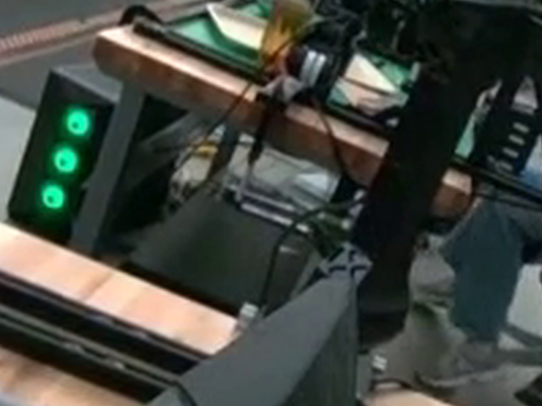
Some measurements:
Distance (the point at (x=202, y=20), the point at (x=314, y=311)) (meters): 1.99
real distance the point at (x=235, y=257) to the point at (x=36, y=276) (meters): 1.47
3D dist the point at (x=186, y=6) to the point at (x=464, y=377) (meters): 1.57
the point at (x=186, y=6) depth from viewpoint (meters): 2.10
